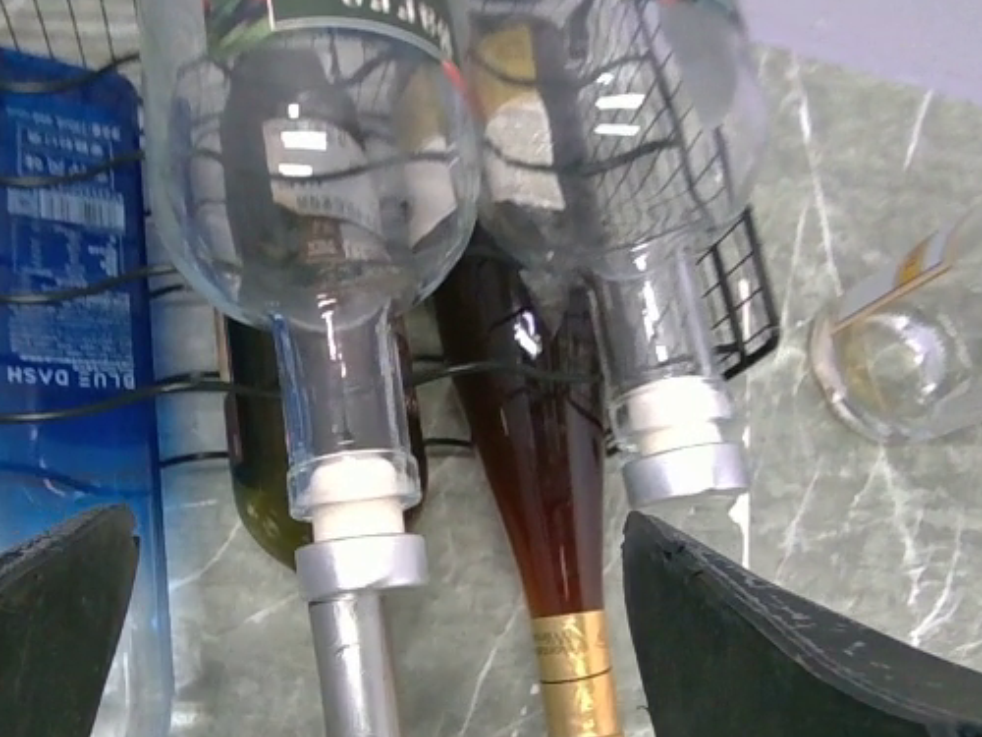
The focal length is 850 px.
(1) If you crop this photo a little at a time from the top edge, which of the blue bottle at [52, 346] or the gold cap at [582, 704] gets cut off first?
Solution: the blue bottle
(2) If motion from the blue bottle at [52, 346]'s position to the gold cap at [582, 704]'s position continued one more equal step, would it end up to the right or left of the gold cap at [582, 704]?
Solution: right
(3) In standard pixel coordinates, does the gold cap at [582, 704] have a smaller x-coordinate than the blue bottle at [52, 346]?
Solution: no
